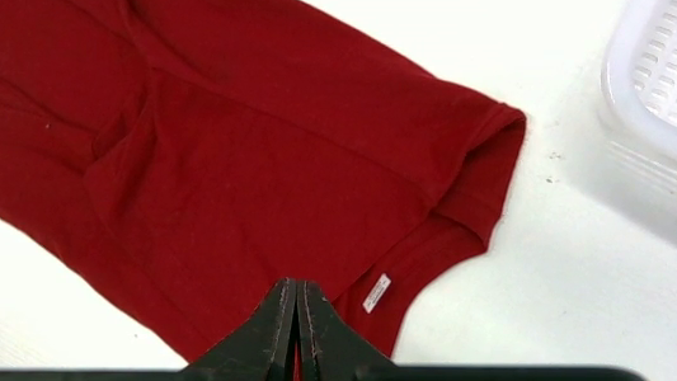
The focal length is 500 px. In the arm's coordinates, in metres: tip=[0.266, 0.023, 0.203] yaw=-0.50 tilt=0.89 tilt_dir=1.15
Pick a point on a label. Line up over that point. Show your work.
Label: pixel (376, 292)
Going straight down, the gripper lands at: (295, 290)
Offset right in the picture ≈ 0.033 m
Offset up in the picture ≈ -0.022 m
Picture right, in the arm's axes = (cos(yaw), sin(yaw)) = (cos(-0.50), sin(-0.50)) = (0.878, -0.479)
Picture up, in the arm's axes = (-sin(yaw), cos(yaw)) = (0.479, 0.878)
Move = offset right × picture right + offset up × picture up = 0.033 × (0.878, -0.479) + (-0.022) × (0.479, 0.878) = (0.018, -0.035) m
Goal = tip + move = (0.266, 0.023) + (0.018, -0.035) = (0.284, -0.012) m
Distance to move = √(0.018² + (-0.035)²) = 0.039 m
Lined up to begin with (within 0.02 m)? 0.039 ≥ 0.02, so no
